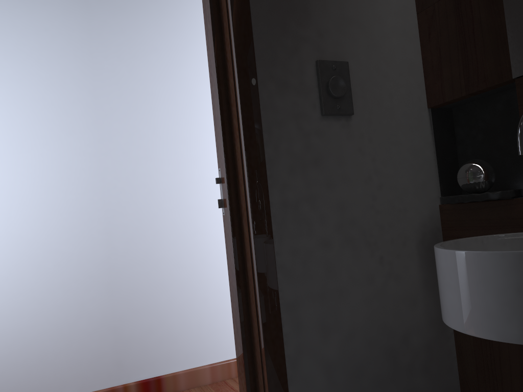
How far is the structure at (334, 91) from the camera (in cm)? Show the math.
Edge pixels: (332, 60), (337, 115)
Physical size ≈ 16.4 cm
Size in the image = sqrt((337 - 332)^2 + (115 - 60)^2) = 55 px
Focal length ≈ 450 px
Distance = focal length * physical size / size in the image = 450 * 16.4 / 55 = 134.2 cm
